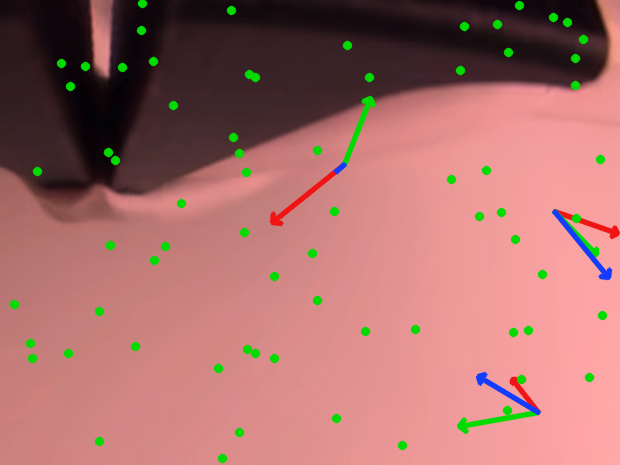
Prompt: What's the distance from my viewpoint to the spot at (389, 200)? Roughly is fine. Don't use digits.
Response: Sixty-eight centimetres.

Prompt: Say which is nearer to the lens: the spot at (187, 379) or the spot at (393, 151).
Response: The spot at (187, 379).

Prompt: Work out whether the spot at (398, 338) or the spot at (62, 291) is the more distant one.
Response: The spot at (398, 338).

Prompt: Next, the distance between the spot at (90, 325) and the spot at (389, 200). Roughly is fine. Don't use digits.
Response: Thirty-two centimetres.

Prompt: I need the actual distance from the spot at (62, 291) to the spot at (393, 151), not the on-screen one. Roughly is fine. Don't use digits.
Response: Thirty-five centimetres.

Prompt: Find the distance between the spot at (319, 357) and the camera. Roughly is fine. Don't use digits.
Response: Fifty-seven centimetres.

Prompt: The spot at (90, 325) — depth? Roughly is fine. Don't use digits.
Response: Forty-seven centimetres.

